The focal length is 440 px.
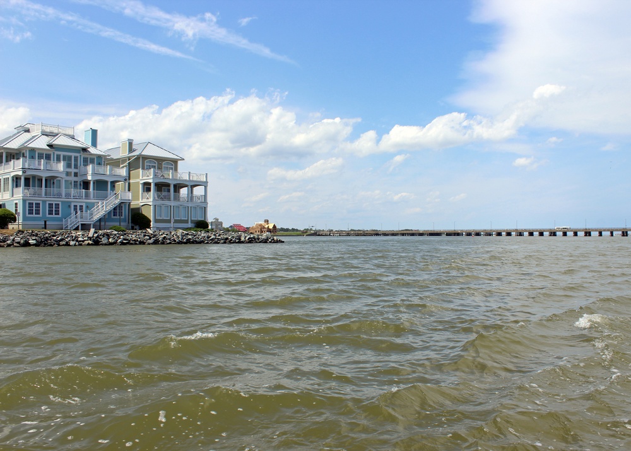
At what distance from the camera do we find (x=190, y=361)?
6.69 metres

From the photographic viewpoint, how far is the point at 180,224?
173 ft

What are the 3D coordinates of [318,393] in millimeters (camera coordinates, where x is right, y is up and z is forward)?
(43, -2075, 5492)

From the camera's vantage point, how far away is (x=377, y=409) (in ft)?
16.5

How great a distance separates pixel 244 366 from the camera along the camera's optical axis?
21.3 ft

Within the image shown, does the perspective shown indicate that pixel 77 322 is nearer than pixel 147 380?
No

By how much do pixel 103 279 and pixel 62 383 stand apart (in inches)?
413

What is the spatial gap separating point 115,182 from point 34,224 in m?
13.1

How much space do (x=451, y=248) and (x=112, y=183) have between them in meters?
38.6

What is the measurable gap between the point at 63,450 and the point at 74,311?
6.74 metres

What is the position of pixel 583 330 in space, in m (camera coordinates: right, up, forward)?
(5.43, -2.14, 9.01)

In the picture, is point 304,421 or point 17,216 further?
point 17,216

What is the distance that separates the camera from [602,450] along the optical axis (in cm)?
422

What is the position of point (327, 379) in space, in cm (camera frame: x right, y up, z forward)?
(17, -209, 603)

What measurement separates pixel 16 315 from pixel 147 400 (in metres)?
6.06

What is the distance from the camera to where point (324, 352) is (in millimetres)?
7371

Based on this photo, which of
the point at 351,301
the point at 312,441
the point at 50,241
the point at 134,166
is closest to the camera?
the point at 312,441

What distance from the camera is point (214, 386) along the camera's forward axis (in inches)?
220

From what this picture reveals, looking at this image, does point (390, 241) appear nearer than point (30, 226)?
No

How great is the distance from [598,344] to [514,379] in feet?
9.43

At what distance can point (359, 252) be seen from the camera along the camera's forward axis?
123 feet

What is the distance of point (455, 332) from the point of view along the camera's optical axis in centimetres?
882

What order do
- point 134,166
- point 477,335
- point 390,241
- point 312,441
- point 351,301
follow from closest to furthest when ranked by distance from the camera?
point 312,441 < point 477,335 < point 351,301 < point 134,166 < point 390,241
